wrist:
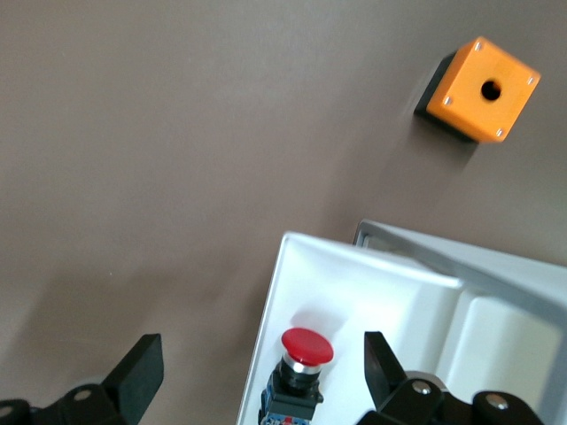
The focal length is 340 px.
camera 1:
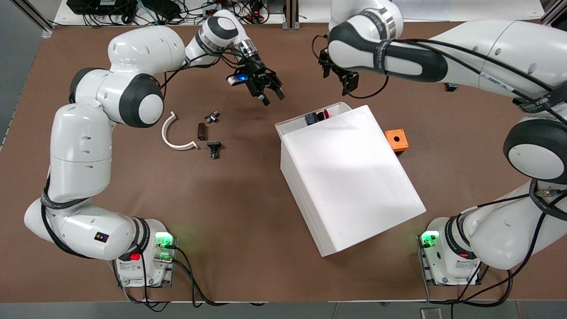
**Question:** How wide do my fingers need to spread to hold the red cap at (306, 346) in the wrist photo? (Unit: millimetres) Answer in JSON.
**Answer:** {"answer_mm": 37}

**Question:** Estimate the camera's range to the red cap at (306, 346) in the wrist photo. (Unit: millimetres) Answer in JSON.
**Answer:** {"answer_mm": 237}

